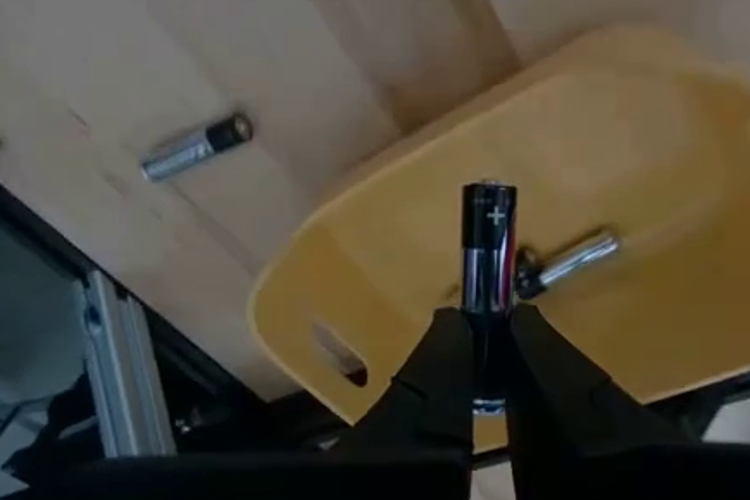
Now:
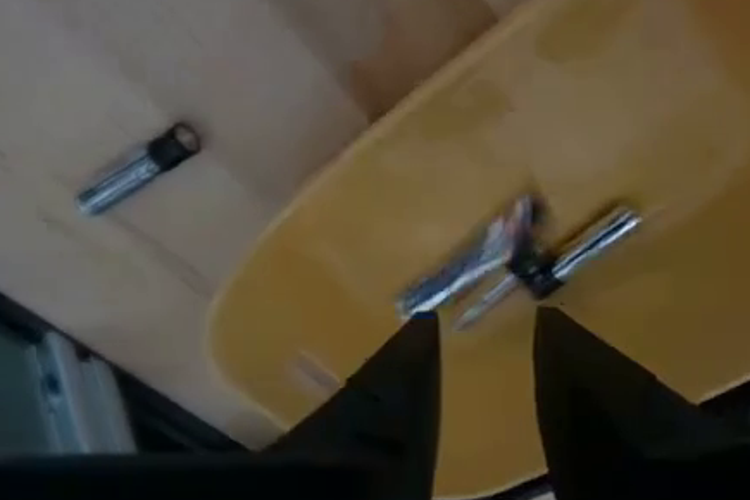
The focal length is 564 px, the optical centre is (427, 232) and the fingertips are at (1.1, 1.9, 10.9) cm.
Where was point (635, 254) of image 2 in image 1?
[610, 273]
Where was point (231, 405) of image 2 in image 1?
[250, 355]
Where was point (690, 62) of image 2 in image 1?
[675, 127]
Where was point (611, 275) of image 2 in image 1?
[588, 288]
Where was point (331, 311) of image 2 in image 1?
[348, 288]
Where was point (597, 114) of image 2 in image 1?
[594, 156]
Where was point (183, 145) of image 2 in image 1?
[238, 133]
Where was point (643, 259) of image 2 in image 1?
[616, 278]
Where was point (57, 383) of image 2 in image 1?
[98, 315]
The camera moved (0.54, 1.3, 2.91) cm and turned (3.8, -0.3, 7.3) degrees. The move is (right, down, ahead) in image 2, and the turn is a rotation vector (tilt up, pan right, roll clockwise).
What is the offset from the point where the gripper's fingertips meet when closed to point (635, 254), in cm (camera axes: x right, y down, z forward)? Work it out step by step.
Match in image 1: (610, 273)
Lens distortion: small
Corrected for the turn = (610, 273) rotated by (-3.8, 0.3, -7.3) degrees = (620, 287)
Shift in y = 287 - 254 = 33 px
Pixels from centre = 287 - 232 = 55 px
Depth = (focal length × move down - pixels from centre × move ahead) / shift = (564 × 1.3 - 55 × 2.91) / 33 = (733.2 - 160.05) / 33 = 573.15 / 33 = 17.4 cm
Right of the camera = (x - centre x) × depth / focal length = (635 - 427) × 17.4 / 564 = 6.4 cm
Down from the camera = (y - centre y) × depth / focal length = (254 - 232) × 17.4 / 564 = 0.7 cm
From the fingertips = (right, down, depth) - fingertips = (6.4, 0.7, 17.4) - (1.1, 1.9, 10.9) = (5.3, -1.2, 6.5) cm
Between the fingers? no
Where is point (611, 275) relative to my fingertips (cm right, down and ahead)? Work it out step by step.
Match in image 1: (588, 288)
Lens distortion: small
Corrected for the turn = (588, 288) rotated by (-3.8, 0.3, -7.3) degrees = (601, 305)
Shift in y = 305 - 275 = 30 px
Pixels from centre = 305 - 232 = 73 px
Depth = (focal length × move down - pixels from centre × move ahead) / shift = (564 × 1.3 - 73 × 2.91) / 30 = (733.2 - 212.43) / 30 = 520.77 / 30 = 17.4 cm
Right of the camera = (x - centre x) × depth / focal length = (611 - 427) × 17.4 / 564 = 5.7 cm
Down from the camera = (y - centre y) × depth / focal length = (275 - 232) × 17.4 / 564 = 1.3 cm
From the fingertips = (right, down, depth) - fingertips = (5.7, 1.3, 17.4) - (1.1, 1.9, 10.9) = (4.6, -0.6, 6.5) cm
Between the fingers? no
